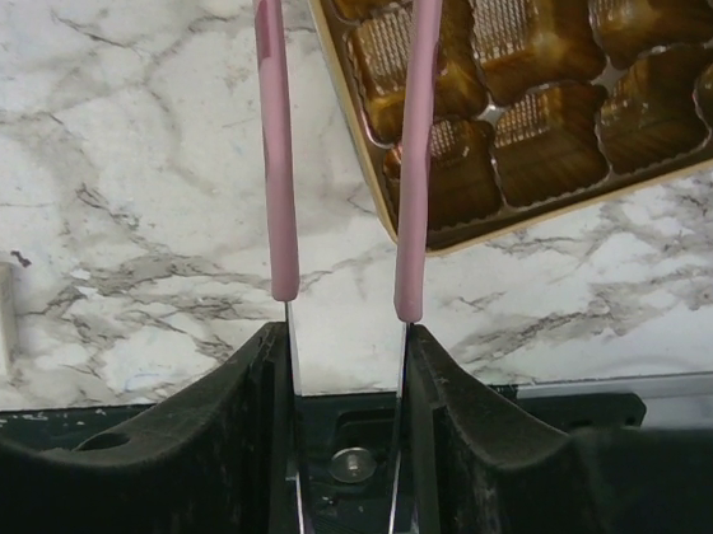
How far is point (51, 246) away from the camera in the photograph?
0.257 metres

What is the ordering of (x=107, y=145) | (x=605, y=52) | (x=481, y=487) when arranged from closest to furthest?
(x=481, y=487) < (x=605, y=52) < (x=107, y=145)

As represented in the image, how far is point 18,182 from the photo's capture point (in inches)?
9.46

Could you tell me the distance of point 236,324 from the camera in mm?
290

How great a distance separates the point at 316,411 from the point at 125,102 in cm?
19.3

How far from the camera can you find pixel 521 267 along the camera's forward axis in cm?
29.4

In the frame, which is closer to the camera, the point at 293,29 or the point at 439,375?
the point at 439,375

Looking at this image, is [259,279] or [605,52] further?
[259,279]

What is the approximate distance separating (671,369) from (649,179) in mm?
187

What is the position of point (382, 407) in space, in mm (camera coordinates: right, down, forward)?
(16, 84, 329)

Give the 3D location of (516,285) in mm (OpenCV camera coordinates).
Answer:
(87, 10, 299)

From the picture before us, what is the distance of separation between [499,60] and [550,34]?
0.022m

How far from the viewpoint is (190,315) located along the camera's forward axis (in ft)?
0.930

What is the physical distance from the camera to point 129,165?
0.796 ft

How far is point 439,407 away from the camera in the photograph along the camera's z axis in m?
0.088

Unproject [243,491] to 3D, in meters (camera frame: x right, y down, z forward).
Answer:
(-0.019, 0.039, 0.095)

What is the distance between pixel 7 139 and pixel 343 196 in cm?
14.4

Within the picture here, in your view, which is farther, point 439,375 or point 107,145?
point 107,145

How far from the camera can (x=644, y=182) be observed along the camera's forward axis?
0.213 m

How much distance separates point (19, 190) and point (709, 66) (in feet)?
0.928

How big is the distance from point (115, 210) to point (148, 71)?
6.5 cm

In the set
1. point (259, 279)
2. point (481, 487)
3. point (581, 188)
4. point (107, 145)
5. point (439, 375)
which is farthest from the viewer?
point (259, 279)

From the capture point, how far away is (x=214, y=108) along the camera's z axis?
0.235 meters
